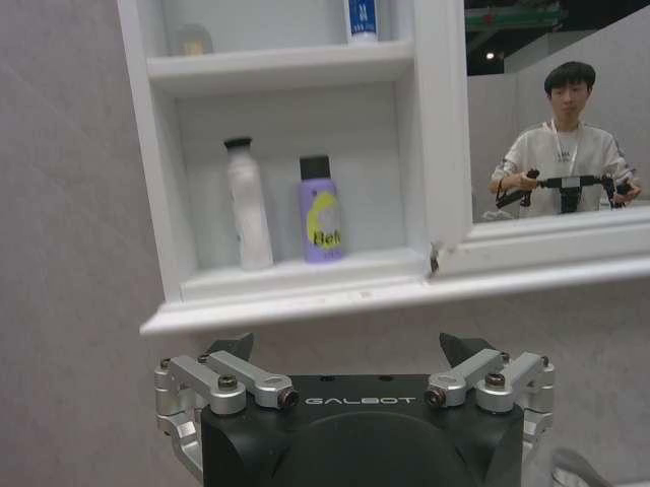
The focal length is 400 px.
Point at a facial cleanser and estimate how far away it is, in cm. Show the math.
Location: (249, 208)
Edge pixels: (232, 206), (264, 201)
Size in pixels = √((264 − 232)² + (206 − 201)²) = 32 px
Actual size ≈ 3.5 cm
Distance = focal length × actual size / size in pixels = 400 × 3.5 / 32 = 43.8 cm
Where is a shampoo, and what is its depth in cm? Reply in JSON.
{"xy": [320, 213], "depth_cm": 44.8}
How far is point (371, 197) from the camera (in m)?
0.520
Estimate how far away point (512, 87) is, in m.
0.460
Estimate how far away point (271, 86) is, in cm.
46.4
